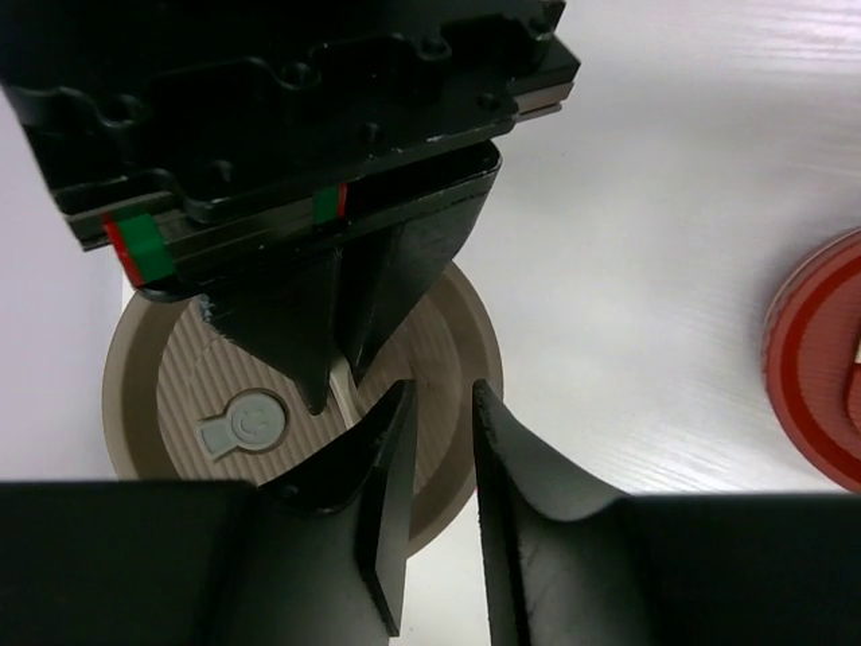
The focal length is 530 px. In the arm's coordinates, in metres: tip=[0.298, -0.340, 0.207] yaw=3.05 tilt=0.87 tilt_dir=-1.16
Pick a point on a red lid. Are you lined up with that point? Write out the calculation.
Red lid: at (814, 315)
Going straight down, the gripper lands at: (601, 318)
Gap right in the image ≈ 0.096 m
Gap up in the image ≈ 0.013 m
Image right, in the arm's axes = (cos(yaw), sin(yaw)) = (cos(3.05), sin(3.05)) = (-0.996, 0.091)
Image up, in the arm's axes = (-sin(yaw), cos(yaw)) = (-0.091, -0.996)
Move = gap right · image right + gap up · image up = 0.096 · (-0.996, 0.091) + 0.013 · (-0.091, -0.996) = (-0.097, -0.004) m
Target = tip + move = (0.298, -0.340) + (-0.097, -0.004) = (0.201, -0.344) m
Length of the move = √((-0.097)² + (-0.004)²) = 0.097 m
Lined up (within 0.02 m)? 0.097 ≥ 0.02, so no
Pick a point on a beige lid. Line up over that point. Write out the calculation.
Beige lid: at (180, 389)
Going straight down, the gripper lands at: (601, 318)
Gap right in the image ≈ -0.062 m
Gap up in the image ≈ 0.001 m
Image right, in the arm's axes = (cos(yaw), sin(yaw)) = (cos(3.05), sin(3.05)) = (-0.996, 0.091)
Image up, in the arm's axes = (-sin(yaw), cos(yaw)) = (-0.091, -0.996)
Move = gap right · image right + gap up · image up = -0.062 · (-0.996, 0.091) + 0.001 · (-0.091, -0.996) = (0.062, -0.007) m
Target = tip + move = (0.298, -0.340) + (0.062, -0.007) = (0.360, -0.347) m
Length of the move = √(0.062² + (-0.007)²) = 0.062 m
Lined up before the move (within 0.02 m)? 0.062 ≥ 0.02, so no
